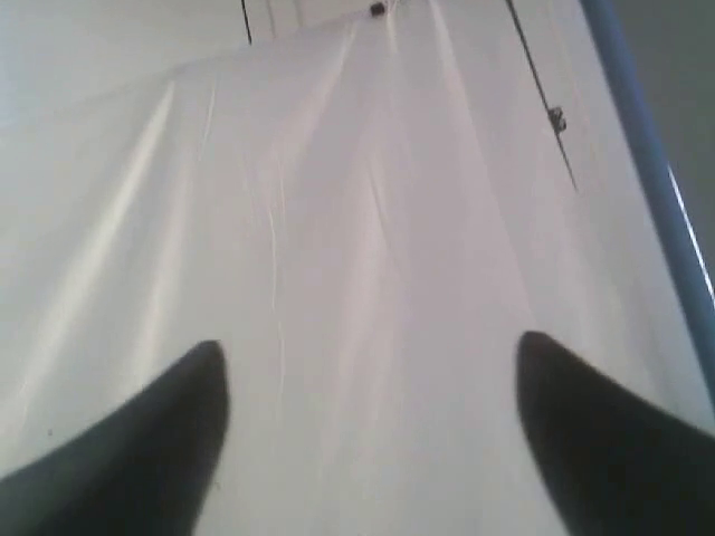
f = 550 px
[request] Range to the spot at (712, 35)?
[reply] 606 mm.
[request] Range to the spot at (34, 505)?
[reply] 61 mm.
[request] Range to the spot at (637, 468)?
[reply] 71 mm.
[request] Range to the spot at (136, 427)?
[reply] 81 mm.
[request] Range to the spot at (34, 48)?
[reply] 785 mm.
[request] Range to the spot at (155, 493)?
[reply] 86 mm.
